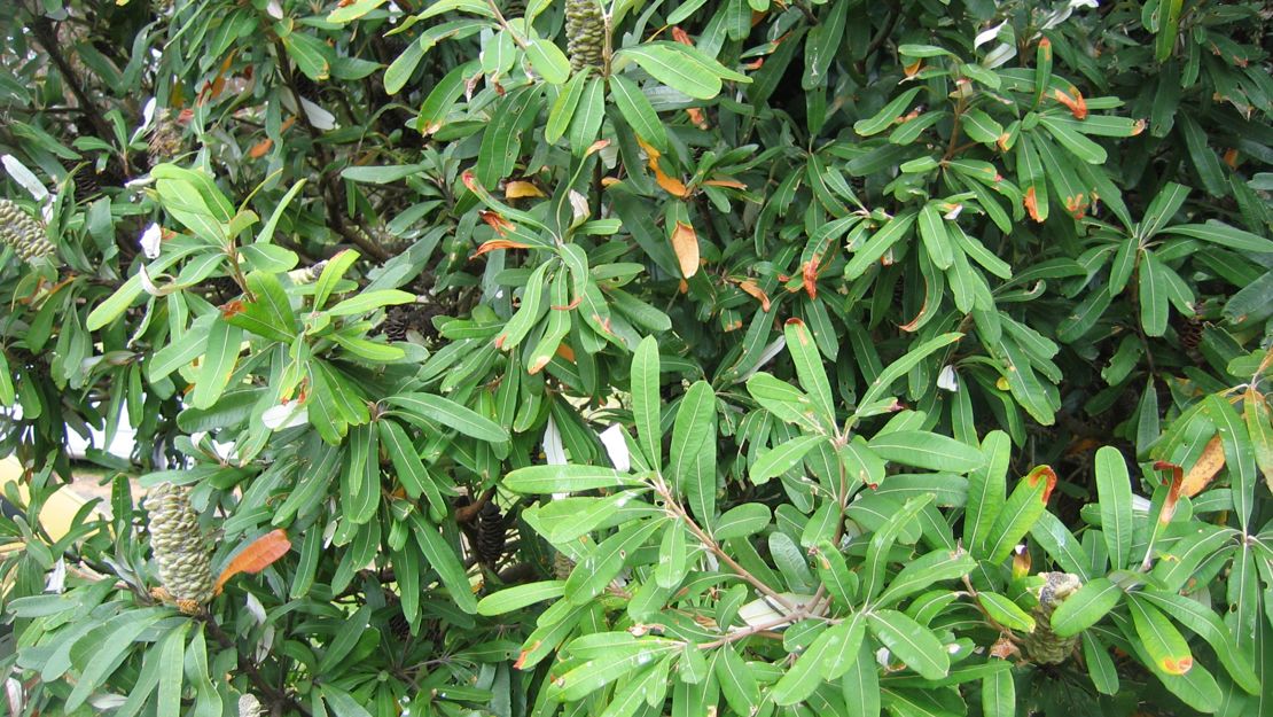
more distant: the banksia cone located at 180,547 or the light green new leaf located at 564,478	the banksia cone
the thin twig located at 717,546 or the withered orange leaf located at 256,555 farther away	the withered orange leaf
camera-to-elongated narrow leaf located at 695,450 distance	78.0 cm
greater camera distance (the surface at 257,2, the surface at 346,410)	the surface at 257,2
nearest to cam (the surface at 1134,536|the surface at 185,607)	the surface at 1134,536
